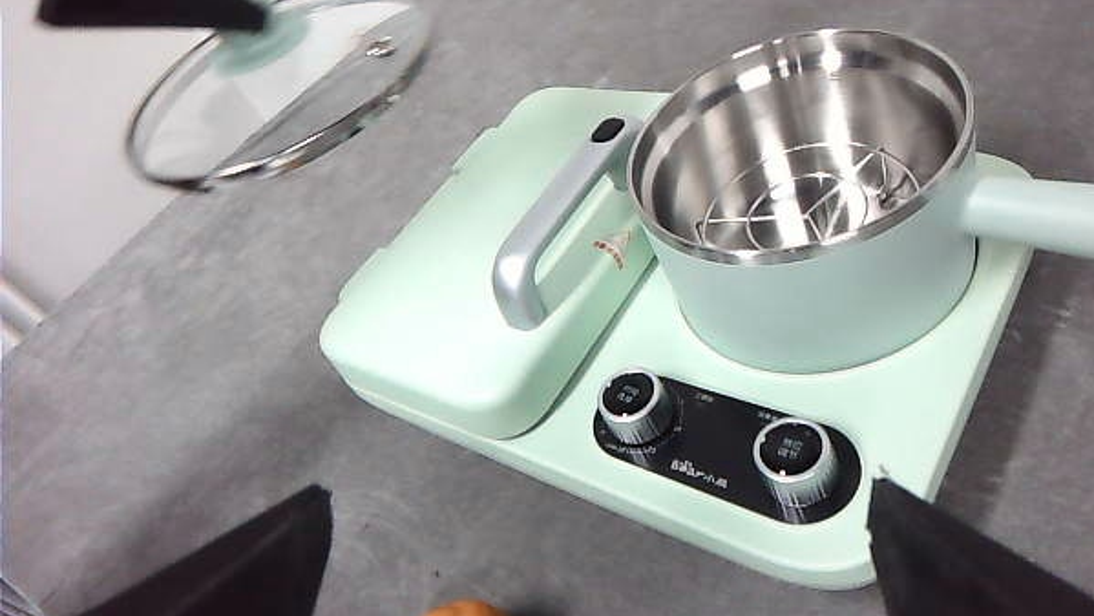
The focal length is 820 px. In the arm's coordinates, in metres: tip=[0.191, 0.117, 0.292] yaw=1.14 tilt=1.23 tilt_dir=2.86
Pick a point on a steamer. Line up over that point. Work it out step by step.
Steamer: pixel (804, 225)
Going straight down, the gripper lands: below the picture
Offset right in the picture ≈ 0.042 m
Offset up in the picture ≈ 0.264 m
Picture right, in the arm's axes = (cos(yaw), sin(yaw)) = (cos(1.14), sin(1.14)) = (0.418, 0.909)
Picture up, in the arm's axes = (-sin(yaw), cos(yaw)) = (-0.909, 0.418)
Move = offset right * picture right + offset up * picture up = 0.042 * (0.418, 0.909) + 0.264 * (-0.909, 0.418) = (-0.222, 0.149) m
Target = tip + move = (0.191, 0.117) + (-0.222, 0.149) = (-0.031, 0.266) m
Length of the move = sqrt((-0.222)^2 + 0.149^2) = 0.267 m
Lined up to begin with (within 0.02 m)? 0.267 >= 0.02, so no
